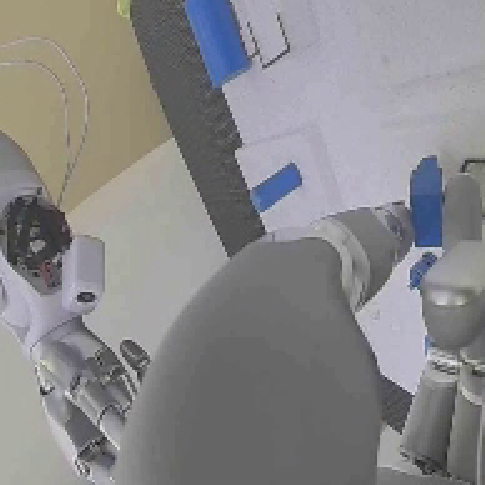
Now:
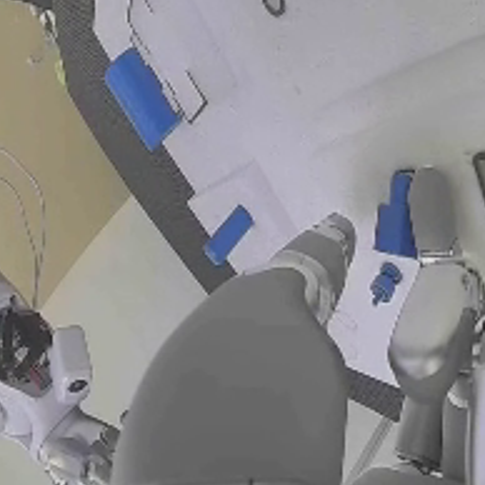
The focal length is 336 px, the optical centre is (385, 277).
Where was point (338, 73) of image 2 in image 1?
[433, 52]
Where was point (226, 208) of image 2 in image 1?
[275, 164]
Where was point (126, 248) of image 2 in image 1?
[155, 189]
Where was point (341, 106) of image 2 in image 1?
[425, 85]
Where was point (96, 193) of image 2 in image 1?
[139, 124]
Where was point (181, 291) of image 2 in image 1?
[205, 243]
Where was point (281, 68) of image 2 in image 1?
[375, 34]
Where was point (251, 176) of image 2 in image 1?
[311, 136]
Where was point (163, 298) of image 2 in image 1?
[188, 245]
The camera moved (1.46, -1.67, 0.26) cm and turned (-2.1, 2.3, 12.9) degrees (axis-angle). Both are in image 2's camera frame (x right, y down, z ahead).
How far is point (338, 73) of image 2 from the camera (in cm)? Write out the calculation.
Match in image 1: (433, 52)
Lens distortion: too large to triangulate
Depth by eye ≈ 11.6 cm
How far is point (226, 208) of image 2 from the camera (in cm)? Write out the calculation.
Match in image 1: (275, 164)
Lens distortion: too large to triangulate
Depth by eye ≈ 25.2 cm
